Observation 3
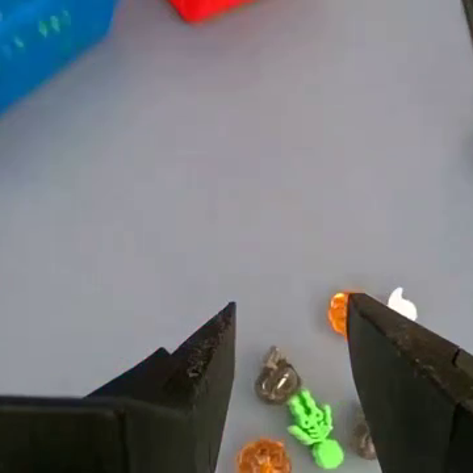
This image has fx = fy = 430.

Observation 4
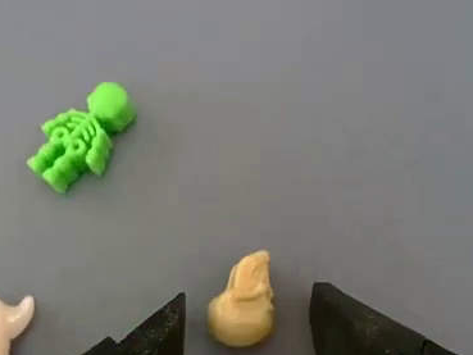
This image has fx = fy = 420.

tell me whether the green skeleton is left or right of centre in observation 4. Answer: left
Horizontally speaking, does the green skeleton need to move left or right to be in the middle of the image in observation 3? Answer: left
